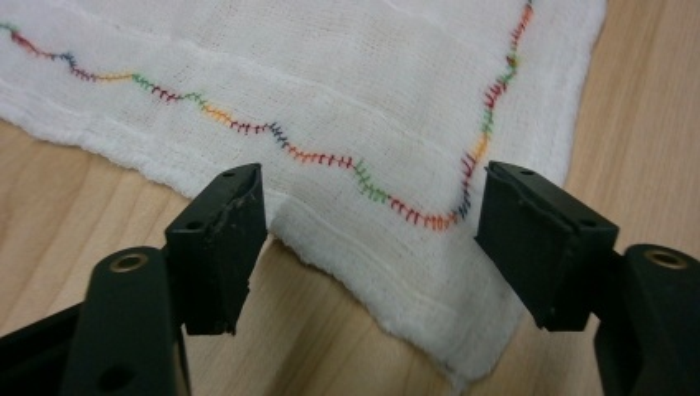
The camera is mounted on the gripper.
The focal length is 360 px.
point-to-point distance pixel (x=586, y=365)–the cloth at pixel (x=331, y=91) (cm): 11.3
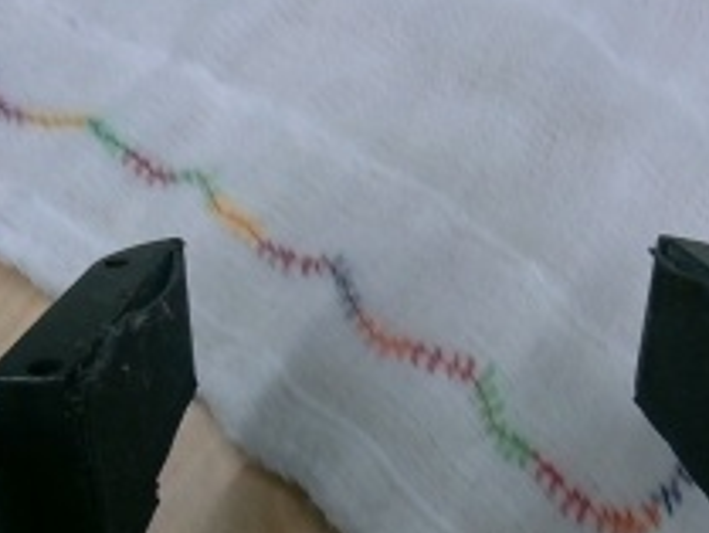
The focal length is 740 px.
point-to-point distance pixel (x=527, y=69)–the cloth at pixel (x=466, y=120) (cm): 1.8
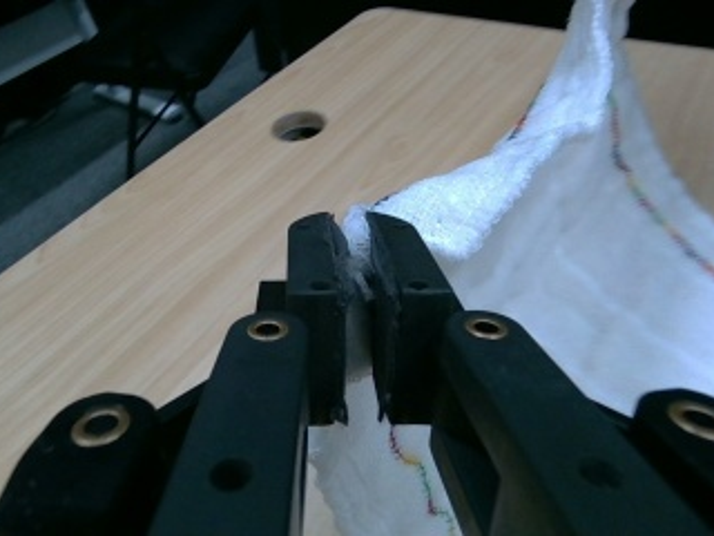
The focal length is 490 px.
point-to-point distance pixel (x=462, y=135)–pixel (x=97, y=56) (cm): 112.9
